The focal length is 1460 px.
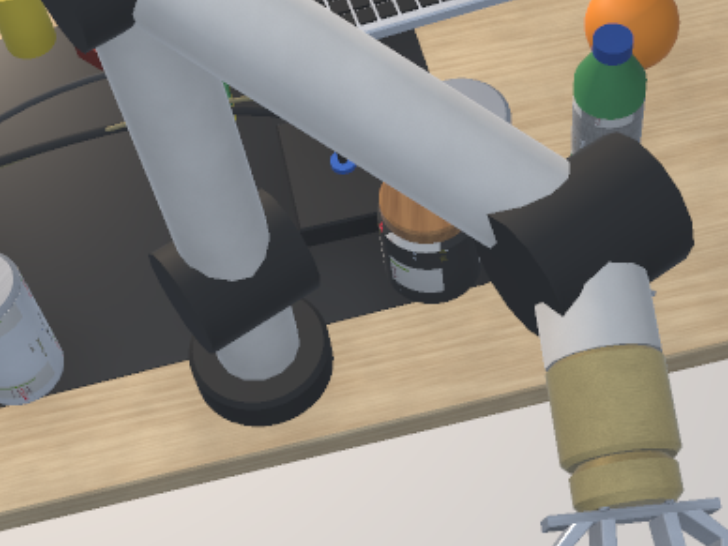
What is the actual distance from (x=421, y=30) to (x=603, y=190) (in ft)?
1.91

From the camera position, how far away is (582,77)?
110.5 cm

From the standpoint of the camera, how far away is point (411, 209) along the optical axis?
107.2 cm

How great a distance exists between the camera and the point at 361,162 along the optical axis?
0.77m

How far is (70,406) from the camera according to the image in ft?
3.69

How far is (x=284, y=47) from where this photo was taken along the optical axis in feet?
2.47

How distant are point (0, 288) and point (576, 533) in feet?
1.64

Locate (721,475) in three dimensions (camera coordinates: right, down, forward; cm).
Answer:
(45.5, 25.8, 183.5)

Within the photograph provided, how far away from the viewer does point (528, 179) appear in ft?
2.46

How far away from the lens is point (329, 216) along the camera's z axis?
3.817 feet

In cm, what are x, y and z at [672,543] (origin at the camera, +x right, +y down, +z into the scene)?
(15.3, 13.4, 71.3)

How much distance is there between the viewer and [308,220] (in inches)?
45.80

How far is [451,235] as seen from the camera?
1.07 m

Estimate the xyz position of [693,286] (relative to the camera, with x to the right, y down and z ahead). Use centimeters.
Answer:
(25.7, 1.0, 112.8)
